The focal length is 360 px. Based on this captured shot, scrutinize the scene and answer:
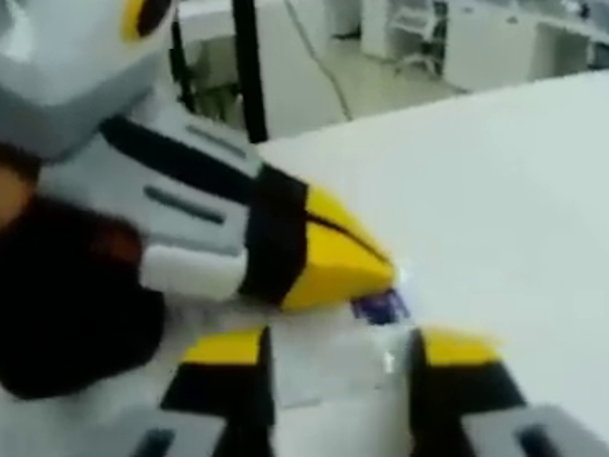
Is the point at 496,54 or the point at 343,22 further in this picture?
the point at 343,22

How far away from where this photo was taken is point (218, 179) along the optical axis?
0.423ft

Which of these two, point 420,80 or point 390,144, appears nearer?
point 390,144

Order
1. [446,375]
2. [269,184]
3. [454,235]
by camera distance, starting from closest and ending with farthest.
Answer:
[446,375]
[269,184]
[454,235]

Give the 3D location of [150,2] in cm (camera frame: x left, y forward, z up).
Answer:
(4.7, 8.0, 6.2)

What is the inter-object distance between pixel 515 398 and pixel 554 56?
268.7 centimetres

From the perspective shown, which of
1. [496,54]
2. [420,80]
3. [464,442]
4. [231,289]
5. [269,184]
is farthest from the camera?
[420,80]

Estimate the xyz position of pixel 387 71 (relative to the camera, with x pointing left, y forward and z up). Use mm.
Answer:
(-726, 2880, 1398)

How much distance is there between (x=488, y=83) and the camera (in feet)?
6.983

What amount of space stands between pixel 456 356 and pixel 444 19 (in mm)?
3042

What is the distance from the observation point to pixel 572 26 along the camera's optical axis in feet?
4.916

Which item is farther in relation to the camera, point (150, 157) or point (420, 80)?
point (420, 80)

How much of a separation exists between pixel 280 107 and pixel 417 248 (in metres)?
1.762

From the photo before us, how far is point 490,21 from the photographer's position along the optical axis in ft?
6.154

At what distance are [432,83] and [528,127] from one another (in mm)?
2710

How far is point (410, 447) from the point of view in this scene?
9.9 cm

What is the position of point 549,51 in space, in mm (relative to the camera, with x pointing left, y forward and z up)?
(-1643, 1744, 1158)

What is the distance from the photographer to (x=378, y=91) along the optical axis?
2.467 meters

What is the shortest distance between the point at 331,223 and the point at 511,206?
126mm

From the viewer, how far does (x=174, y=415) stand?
0.234 ft

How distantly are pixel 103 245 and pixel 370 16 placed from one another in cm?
359.3

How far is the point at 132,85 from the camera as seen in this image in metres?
0.104

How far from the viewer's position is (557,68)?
187.2 cm
